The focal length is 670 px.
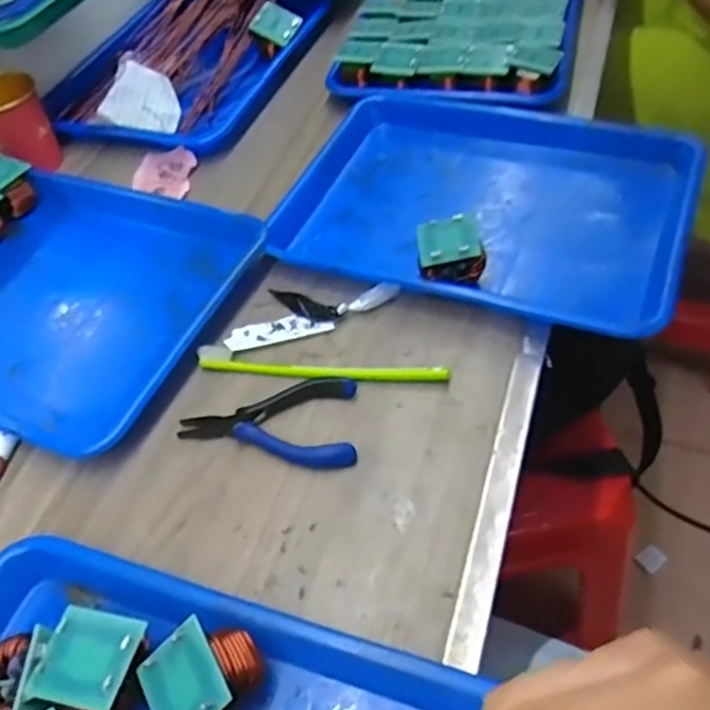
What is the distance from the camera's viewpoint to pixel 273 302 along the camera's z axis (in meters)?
0.57

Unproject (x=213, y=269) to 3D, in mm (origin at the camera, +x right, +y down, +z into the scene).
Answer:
(-123, -74, 586)

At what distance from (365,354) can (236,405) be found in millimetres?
107

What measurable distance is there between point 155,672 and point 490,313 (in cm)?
33.8

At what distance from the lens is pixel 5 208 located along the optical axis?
669mm

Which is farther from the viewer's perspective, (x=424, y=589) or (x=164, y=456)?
(x=164, y=456)

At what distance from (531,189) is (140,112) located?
41.7 centimetres

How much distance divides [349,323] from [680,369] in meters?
1.09

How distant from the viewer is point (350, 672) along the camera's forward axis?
0.35 meters

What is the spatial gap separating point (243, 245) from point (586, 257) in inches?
11.68

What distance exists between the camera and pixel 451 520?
411 millimetres

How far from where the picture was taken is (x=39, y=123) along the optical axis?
0.71 metres

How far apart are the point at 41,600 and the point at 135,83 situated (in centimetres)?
53.2

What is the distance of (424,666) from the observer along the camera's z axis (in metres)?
0.34

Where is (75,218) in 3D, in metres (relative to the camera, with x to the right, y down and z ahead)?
(-0.274, -0.134, 0.667)

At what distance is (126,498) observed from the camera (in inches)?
17.95

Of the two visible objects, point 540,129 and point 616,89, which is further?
point 616,89

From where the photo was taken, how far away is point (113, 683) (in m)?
0.33

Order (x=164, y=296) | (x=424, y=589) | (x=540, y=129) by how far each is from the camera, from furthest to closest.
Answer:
(x=540, y=129) > (x=164, y=296) > (x=424, y=589)

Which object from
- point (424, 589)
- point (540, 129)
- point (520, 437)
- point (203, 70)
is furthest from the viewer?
point (203, 70)

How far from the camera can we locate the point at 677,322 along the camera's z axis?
4.229 ft

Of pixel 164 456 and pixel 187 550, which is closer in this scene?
pixel 187 550

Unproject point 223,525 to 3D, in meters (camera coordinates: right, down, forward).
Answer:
(-0.084, 0.110, 0.431)
